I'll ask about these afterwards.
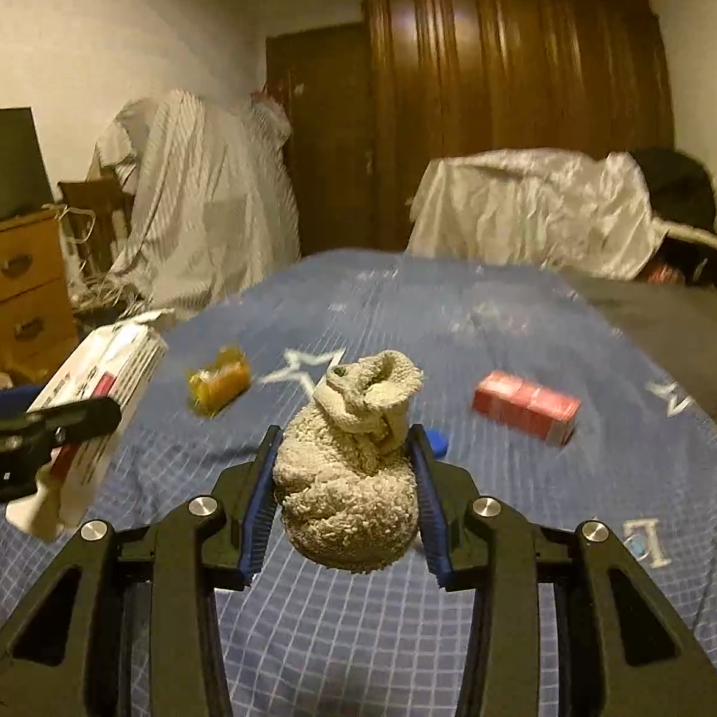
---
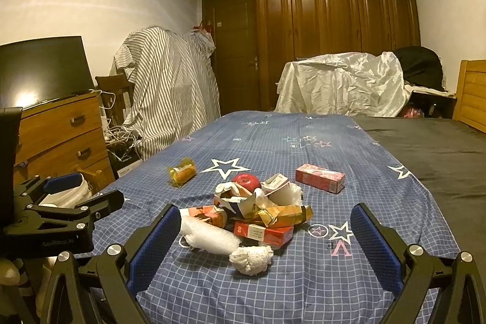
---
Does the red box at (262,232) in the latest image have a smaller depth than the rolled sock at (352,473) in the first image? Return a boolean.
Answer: false
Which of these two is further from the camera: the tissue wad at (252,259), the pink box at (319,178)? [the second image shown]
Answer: pink box
